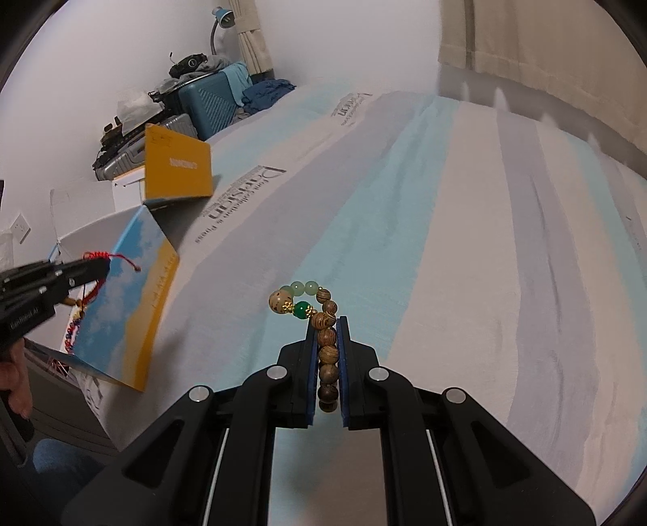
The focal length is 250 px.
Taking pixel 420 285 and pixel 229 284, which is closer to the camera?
pixel 420 285

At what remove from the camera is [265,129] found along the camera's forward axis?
0.738m

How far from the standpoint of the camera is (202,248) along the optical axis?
370 millimetres

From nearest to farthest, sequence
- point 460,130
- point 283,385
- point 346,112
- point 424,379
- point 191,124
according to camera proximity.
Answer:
1. point 283,385
2. point 424,379
3. point 460,130
4. point 346,112
5. point 191,124

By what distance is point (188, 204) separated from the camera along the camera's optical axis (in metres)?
0.477

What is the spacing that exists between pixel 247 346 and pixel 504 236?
39.6 cm

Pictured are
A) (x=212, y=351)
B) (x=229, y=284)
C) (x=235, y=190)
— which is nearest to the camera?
(x=212, y=351)

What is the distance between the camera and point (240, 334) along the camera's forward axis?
10.42 inches

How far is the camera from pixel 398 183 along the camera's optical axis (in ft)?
1.439

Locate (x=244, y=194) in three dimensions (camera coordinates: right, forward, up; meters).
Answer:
(-0.176, 0.473, 0.142)

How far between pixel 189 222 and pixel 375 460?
0.484 metres

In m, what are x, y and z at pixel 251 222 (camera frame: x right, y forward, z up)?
(-0.133, 0.401, 0.069)

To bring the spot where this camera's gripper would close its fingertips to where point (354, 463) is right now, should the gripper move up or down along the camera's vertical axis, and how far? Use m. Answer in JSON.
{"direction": "down", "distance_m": 0.141}

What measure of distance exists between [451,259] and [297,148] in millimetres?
483

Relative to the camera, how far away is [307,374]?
7.9cm

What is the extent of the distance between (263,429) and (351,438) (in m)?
0.180

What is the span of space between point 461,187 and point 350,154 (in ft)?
0.847

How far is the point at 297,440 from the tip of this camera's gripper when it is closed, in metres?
0.144

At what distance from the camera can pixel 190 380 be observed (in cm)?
23.0

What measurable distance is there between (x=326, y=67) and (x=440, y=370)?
1.209 metres

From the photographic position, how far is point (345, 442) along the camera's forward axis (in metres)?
0.183

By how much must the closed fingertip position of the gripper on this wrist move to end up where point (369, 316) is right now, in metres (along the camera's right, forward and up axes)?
(0.042, 0.136, -0.021)

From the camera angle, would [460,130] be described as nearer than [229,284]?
No

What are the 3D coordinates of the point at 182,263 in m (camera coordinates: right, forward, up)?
(-0.241, 0.354, 0.000)

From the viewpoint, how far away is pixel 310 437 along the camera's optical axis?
188mm

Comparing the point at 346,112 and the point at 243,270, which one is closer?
the point at 243,270

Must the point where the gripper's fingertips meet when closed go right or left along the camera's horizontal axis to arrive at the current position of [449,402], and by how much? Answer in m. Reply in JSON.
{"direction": "right", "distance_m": 0.034}
